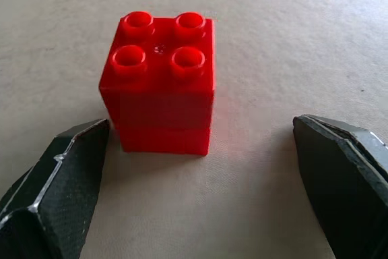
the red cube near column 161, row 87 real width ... 32mm
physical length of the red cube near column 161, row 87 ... 46mm
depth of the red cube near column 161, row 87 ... 74mm
